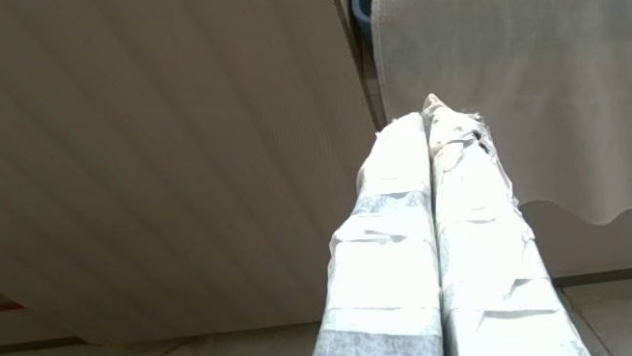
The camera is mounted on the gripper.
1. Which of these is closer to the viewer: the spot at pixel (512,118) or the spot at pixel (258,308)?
spot at pixel (512,118)
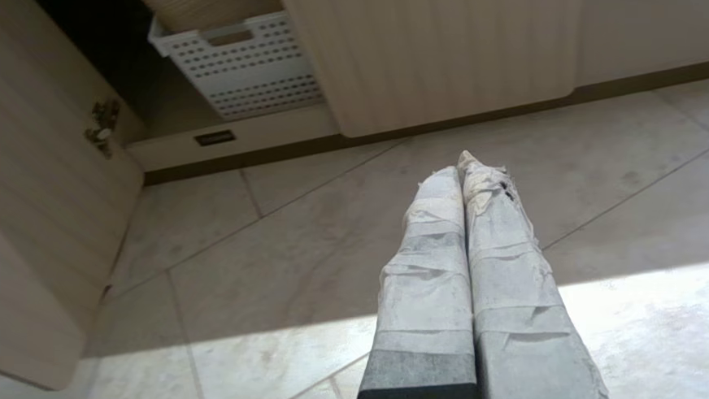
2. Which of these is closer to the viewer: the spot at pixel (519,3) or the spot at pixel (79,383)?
spot at pixel (519,3)
